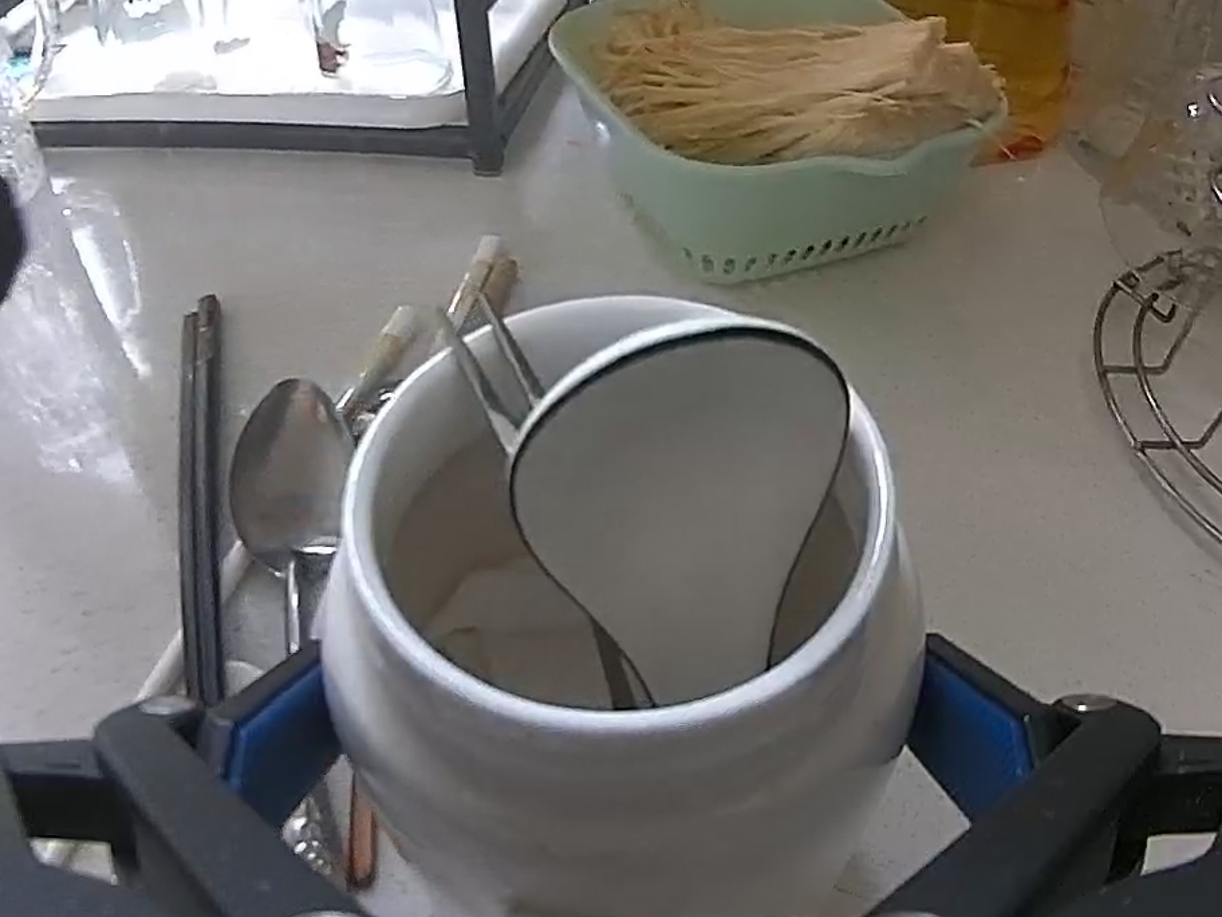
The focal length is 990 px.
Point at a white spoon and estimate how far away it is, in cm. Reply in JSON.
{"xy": [674, 472], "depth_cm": 11.2}
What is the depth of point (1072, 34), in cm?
36.2
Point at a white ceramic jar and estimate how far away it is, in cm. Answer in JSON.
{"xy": [734, 805], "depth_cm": 9.2}
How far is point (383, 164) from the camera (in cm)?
39.5
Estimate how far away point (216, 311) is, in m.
0.33
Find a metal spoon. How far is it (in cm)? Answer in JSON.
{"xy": [287, 460], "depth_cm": 26.1}
